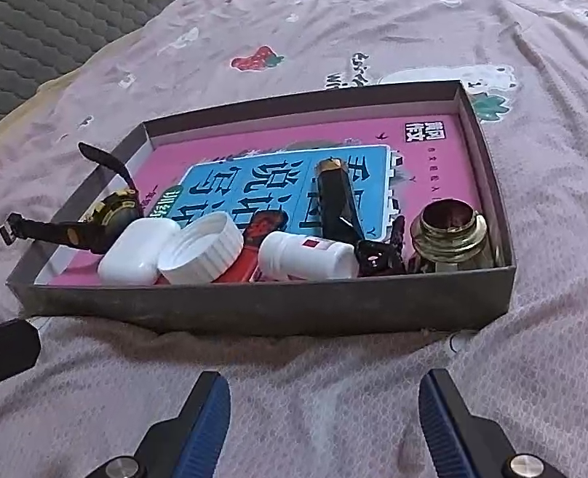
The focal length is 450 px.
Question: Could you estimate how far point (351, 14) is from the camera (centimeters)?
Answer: roughly 63.4 cm

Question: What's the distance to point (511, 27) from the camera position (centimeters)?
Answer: roughly 48.9 cm

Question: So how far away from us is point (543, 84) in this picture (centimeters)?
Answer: roughly 37.5 cm

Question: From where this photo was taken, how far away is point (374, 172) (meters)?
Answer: roughly 0.306 m

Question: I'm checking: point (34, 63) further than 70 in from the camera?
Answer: no

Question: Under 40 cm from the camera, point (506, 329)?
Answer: yes

